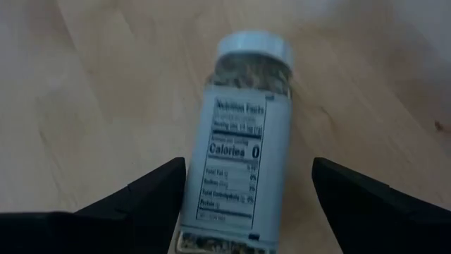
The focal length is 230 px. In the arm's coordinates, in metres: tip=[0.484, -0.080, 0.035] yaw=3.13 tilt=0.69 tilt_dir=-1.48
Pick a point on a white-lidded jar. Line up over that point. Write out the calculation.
White-lidded jar: pixel (246, 141)
Going straight down, the gripper lands at: (249, 166)
Offset right in the image ≈ -0.001 m
Offset up in the image ≈ 0.008 m
Image right, in the arm's axes = (cos(yaw), sin(yaw)) = (cos(3.13), sin(3.13)) = (-1.000, 0.012)
Image up, in the arm's axes = (-sin(yaw), cos(yaw)) = (-0.012, -1.000)
Move = offset right × image right + offset up × image up = -0.001 × (-1.000, 0.012) + 0.008 × (-0.012, -1.000) = (0.001, -0.008) m
Goal = tip + move = (0.484, -0.080) + (0.001, -0.008) = (0.485, -0.088) m
Length of the move = √(0.001² + (-0.008)²) = 0.008 m
Lined up already (within 0.02 m)? 0.008 < 0.02, so yes
